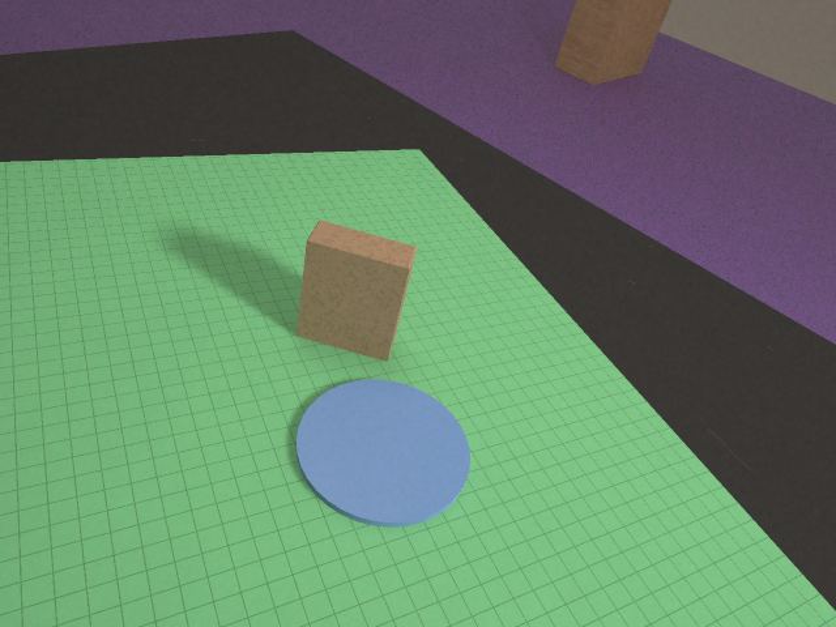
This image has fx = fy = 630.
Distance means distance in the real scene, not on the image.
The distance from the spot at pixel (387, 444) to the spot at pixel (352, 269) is 9.5 centimeters.
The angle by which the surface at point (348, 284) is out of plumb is 0 degrees.
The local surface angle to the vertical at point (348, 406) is 90 degrees.
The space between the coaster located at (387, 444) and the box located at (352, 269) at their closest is 1.9 centimeters.
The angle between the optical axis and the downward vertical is 51 degrees.
